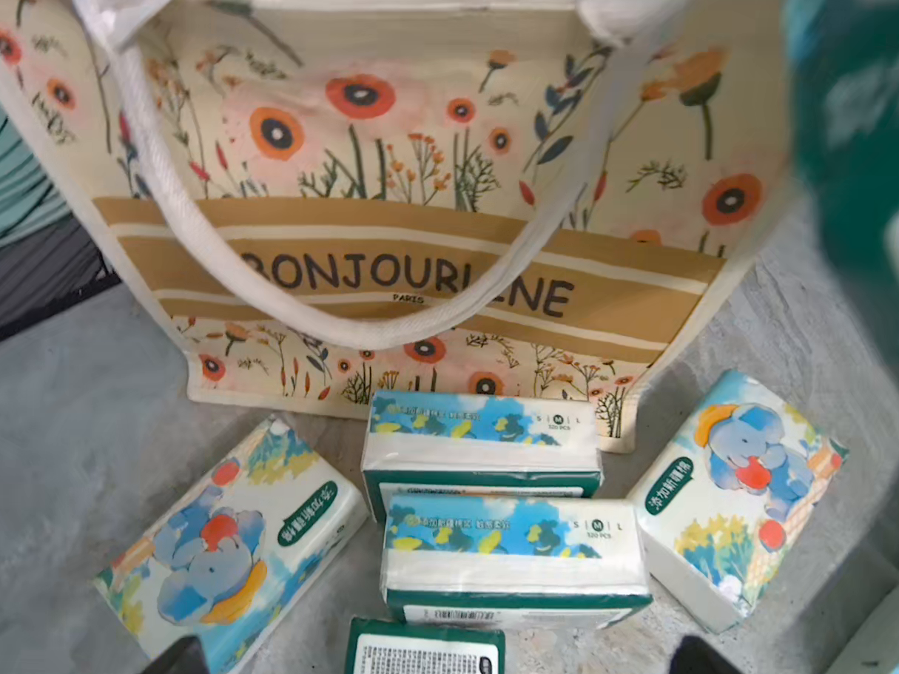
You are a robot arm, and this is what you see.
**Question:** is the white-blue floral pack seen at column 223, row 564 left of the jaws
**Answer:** yes

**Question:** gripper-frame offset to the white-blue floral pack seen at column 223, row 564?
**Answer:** left 12.8 cm, down 14.4 cm and forward 15.3 cm

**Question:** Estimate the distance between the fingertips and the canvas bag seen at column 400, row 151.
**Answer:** 21.5 cm

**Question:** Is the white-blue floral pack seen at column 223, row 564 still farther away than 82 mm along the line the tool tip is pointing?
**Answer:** yes

